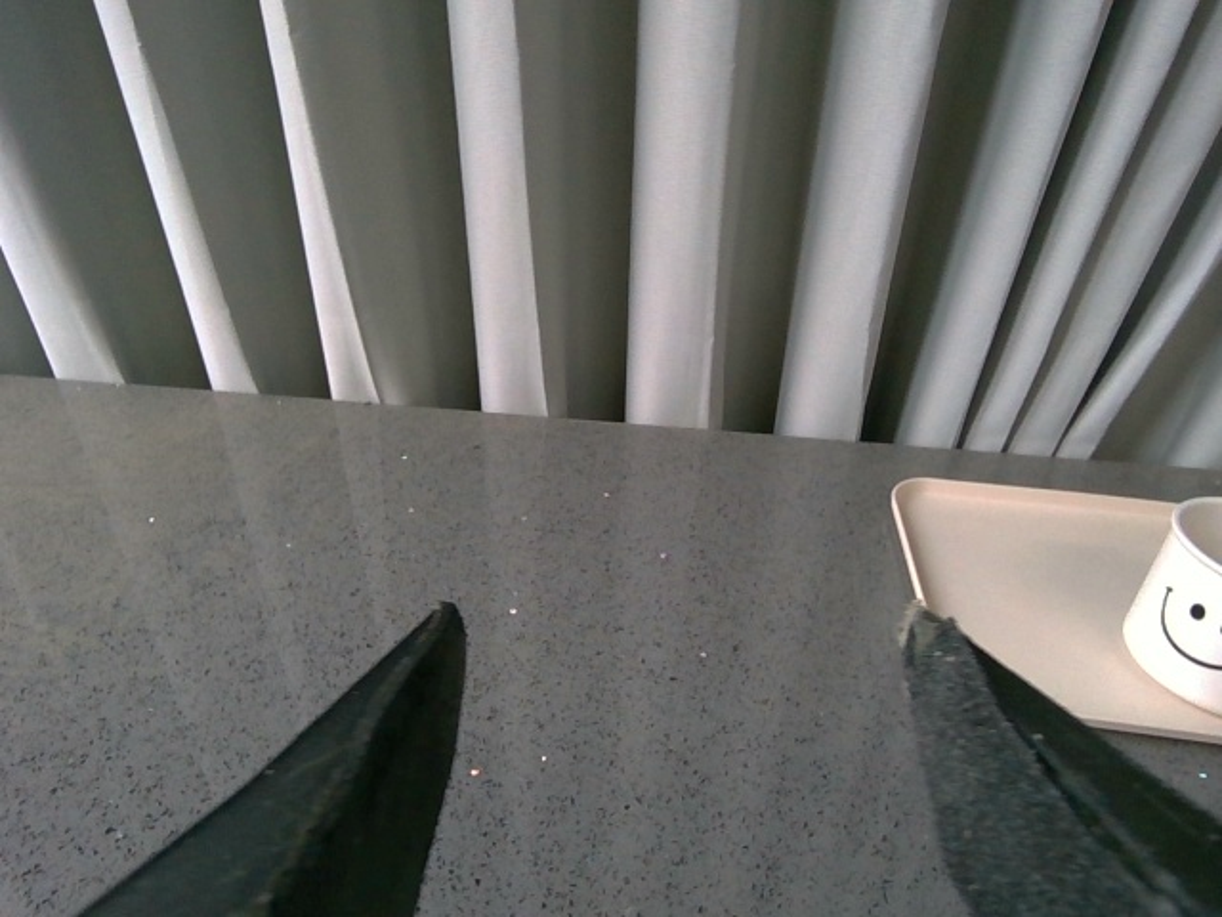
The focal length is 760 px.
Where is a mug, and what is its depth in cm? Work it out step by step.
Location: (1173, 625)
Opposite edges: (1172, 512), (1172, 690)
Span in the image = 690 - 512 = 178 px
Real span ≈ 9.8 cm
Depth = focal length · real span / span in the image = 760 · 9.8 / 178 = 41.8 cm
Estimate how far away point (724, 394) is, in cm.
66.5
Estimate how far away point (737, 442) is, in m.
0.648
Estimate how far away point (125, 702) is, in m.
0.394
